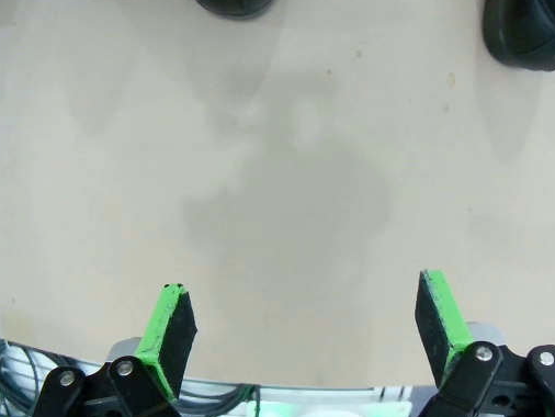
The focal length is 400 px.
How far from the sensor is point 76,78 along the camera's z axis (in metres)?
0.27

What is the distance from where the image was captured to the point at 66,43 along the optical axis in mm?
266

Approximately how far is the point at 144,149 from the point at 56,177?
0.08m

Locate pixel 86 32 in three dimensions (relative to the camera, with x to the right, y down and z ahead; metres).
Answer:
(-0.152, -0.136, 0.265)

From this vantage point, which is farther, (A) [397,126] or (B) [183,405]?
(B) [183,405]

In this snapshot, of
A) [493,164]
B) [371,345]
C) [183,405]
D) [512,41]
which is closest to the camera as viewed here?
[512,41]

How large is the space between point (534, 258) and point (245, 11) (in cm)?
33.1

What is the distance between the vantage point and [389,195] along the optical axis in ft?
0.99

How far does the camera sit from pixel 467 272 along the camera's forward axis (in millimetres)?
322

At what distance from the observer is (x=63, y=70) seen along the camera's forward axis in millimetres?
272

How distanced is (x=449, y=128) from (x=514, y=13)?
10.7cm

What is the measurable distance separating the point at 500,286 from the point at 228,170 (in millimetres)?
268

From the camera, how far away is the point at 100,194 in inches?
11.69

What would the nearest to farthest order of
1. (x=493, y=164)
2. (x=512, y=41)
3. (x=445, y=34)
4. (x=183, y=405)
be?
(x=512, y=41) → (x=445, y=34) → (x=493, y=164) → (x=183, y=405)

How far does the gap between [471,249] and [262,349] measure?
20.2 cm

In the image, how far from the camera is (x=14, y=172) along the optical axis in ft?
0.95

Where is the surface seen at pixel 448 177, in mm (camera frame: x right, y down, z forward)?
(138, -25, 300)

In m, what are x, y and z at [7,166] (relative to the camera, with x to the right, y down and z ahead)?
(-0.236, -0.035, 0.288)

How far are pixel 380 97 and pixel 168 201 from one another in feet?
0.59

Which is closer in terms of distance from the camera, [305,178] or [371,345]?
[305,178]

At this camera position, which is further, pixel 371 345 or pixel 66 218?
pixel 371 345

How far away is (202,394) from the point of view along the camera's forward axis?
509 millimetres

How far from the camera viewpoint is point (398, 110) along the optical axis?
0.29 metres
